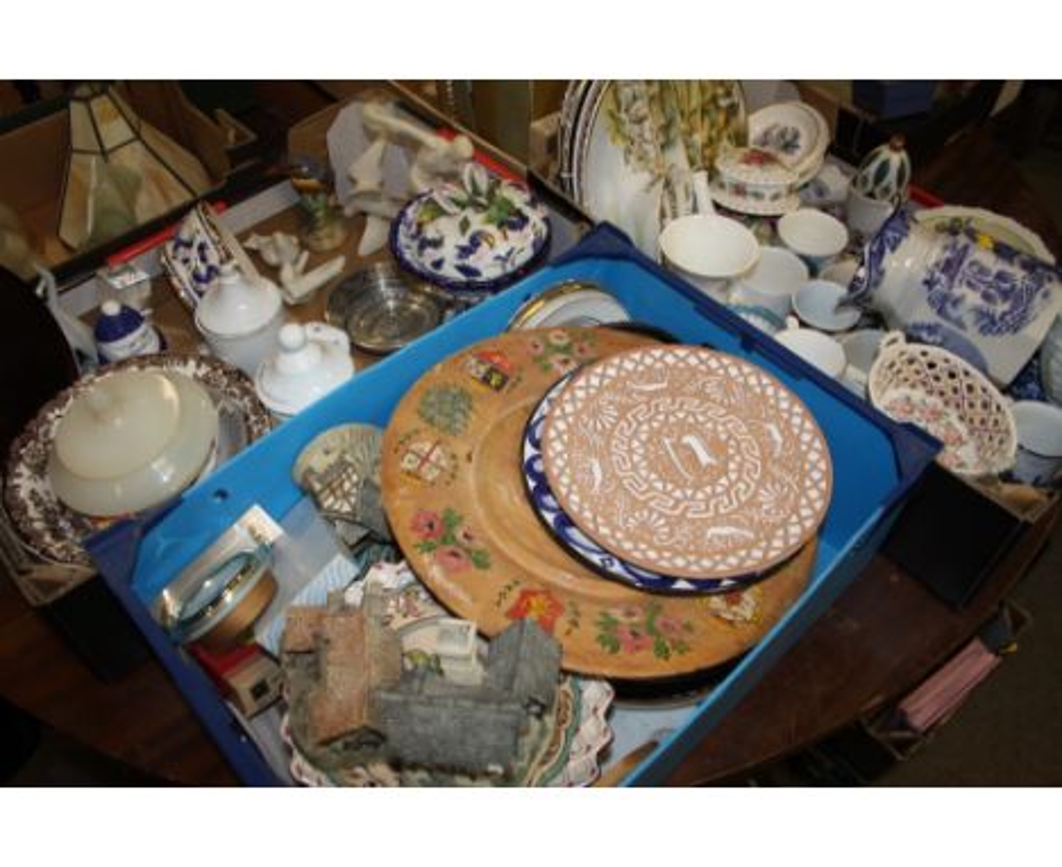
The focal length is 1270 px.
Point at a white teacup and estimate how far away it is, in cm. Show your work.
Pixel: (709, 253)
Opposite edges: (661, 237), (754, 264)
Apparent size = √((754 − 661)² + (264 − 237)²) = 97 px
True size ≈ 10.4 cm
Distance = focal length × true size / apparent size = 1270 × 10.4 / 97 = 136.2 cm
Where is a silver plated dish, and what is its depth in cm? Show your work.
Pixel: (384, 309)
Opposite edges: (325, 307), (445, 309)
Apparent size = √((445 − 325)² + (309 − 307)²) = 120 px
True size ≈ 13.1 cm
Distance = focal length × true size / apparent size = 1270 × 13.1 / 120 = 138.6 cm
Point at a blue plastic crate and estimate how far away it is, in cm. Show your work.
Pixel: (375, 402)
Opposite edges: (89, 545), (926, 436)
Apparent size = √((926 − 89)² + (545 − 436)²) = 844 px
True size ≈ 72.2 cm
Distance = focal length × true size / apparent size = 1270 × 72.2 / 844 = 108.6 cm
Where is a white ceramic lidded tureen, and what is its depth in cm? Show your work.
Pixel: (132, 443)
Opposite edges: (53, 489), (209, 398)
Apparent size = √((209 − 53)² + (489 − 398)²) = 181 px
True size ≈ 15.3 cm
Distance = focal length × true size / apparent size = 1270 × 15.3 / 181 = 107.4 cm
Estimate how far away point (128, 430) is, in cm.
107.0
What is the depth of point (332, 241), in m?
1.456
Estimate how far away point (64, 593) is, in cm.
100.7
